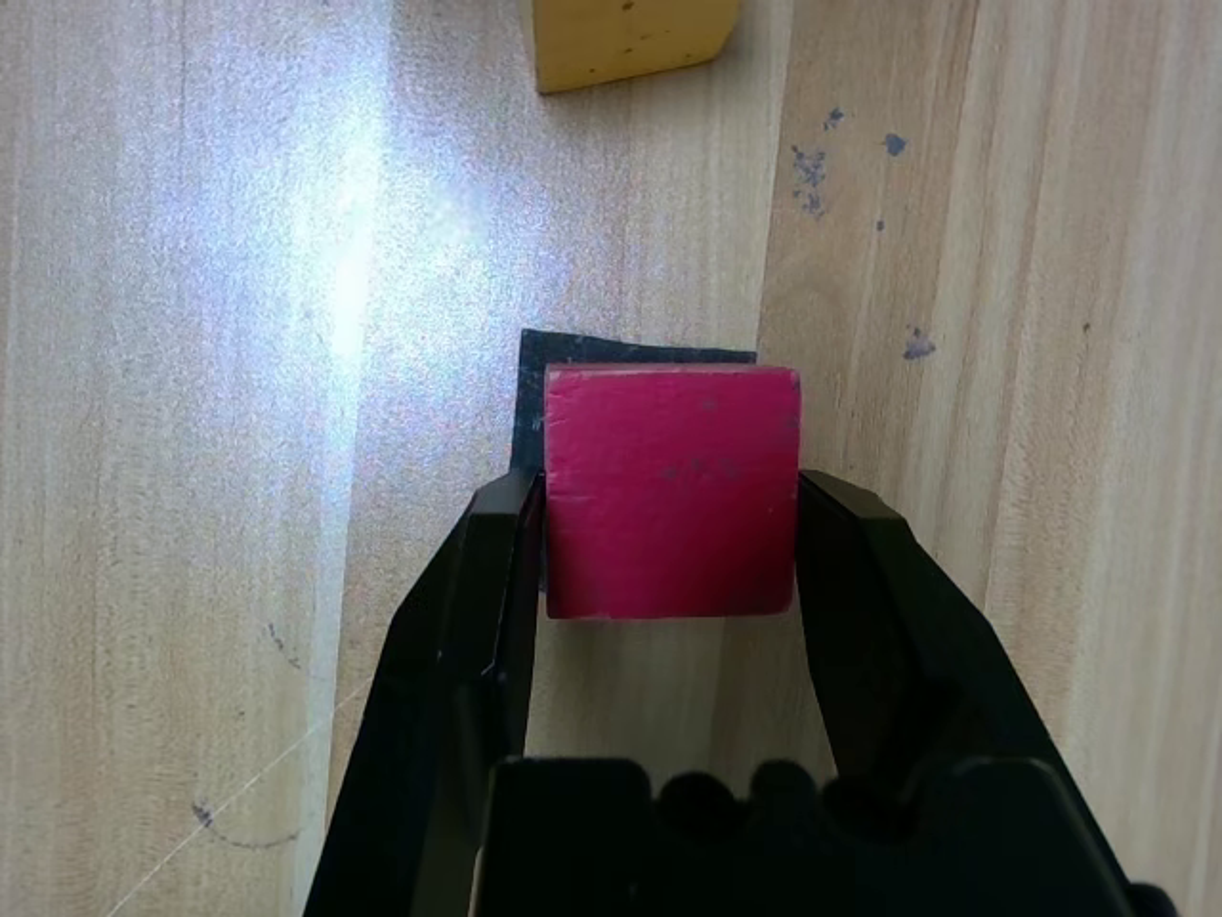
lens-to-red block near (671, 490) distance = 115 mm
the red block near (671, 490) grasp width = 38 mm
